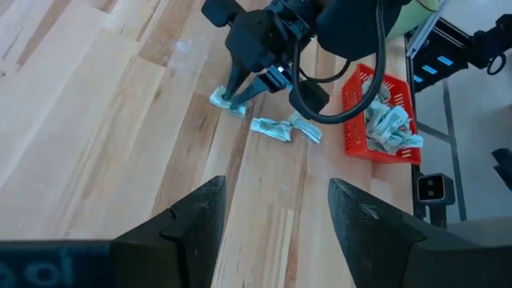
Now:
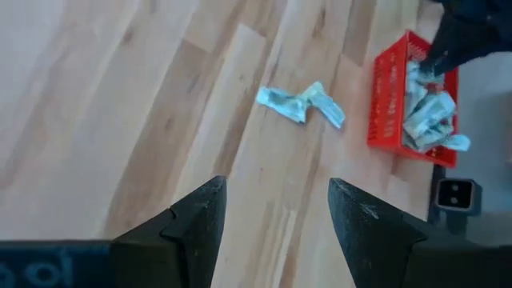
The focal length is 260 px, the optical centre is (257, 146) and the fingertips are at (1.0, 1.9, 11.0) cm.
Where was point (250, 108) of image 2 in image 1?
[247, 134]
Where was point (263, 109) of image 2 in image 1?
[257, 134]
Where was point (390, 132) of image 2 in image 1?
[359, 141]
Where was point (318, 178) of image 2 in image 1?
[308, 183]
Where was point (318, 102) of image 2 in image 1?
[299, 124]
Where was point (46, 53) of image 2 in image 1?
[108, 109]
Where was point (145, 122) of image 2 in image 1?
[172, 150]
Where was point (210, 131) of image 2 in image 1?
[218, 153]
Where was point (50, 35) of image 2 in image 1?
[111, 98]
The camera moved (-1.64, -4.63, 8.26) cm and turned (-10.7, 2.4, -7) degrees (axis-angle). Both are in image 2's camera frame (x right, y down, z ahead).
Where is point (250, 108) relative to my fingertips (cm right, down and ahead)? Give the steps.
Same point in image 1: (247, 134)
Lens distortion: small
With the camera's turn undone = (247, 134) rotated by (10.7, -2.4, 7) degrees = (240, 83)
Parallax in y = 83 − 108 = -25 px
Pixels from centre = 83 − 146 = -63 px
Depth = (focal length × move down − pixels from centre × move ahead) ÷ parallax = (260 × (-4.63) − (-63) × 8.26) ÷ (-25) = (-1203.8 − (-520.38)) ÷ (-25) = -683.42 ÷ (-25) = 27.3 cm
Right of the camera = (x − centre x) × depth ÷ focal length = (250 − 257) × 27.3 ÷ 260 = -0.7 cm
Down from the camera = (y − centre y) × depth ÷ focal length = (108 − 146) × 27.3 ÷ 260 = -4.0 cm
Offset = (right, down, depth) − fingertips = (-0.7, -4.0, 27.3) − (1.0, 1.9, 11.0) = (-1.7, -5.9, 16.3) cm
Between the fingers? no
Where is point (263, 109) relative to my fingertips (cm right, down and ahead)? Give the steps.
Same point in image 1: (257, 134)
Lens distortion: small
With the camera's turn undone = (257, 134) rotated by (10.7, -2.4, 7) degrees = (250, 84)
Parallax in y = 84 − 109 = -25 px
Pixels from centre = 84 − 146 = -62 px
Depth = (focal length × move down − pixels from centre × move ahead) ÷ parallax = (260 × (-4.63) − (-62) × 8.26) ÷ (-25) = (-1203.8 − (-512.12)) ÷ (-25) = -691.68 ÷ (-25) = 27.7 cm
Right of the camera = (x − centre x) × depth ÷ focal length = (263 − 257) × 27.7 ÷ 260 = 0.6 cm
Down from the camera = (y − centre y) × depth ÷ focal length = (109 − 146) × 27.7 ÷ 260 = -3.9 cm
Offset = (right, down, depth) − fingertips = (0.6, -3.9, 27.7) − (1.0, 1.9, 11.0) = (-0.4, -5.8, 16.7) cm
Between the fingers? no
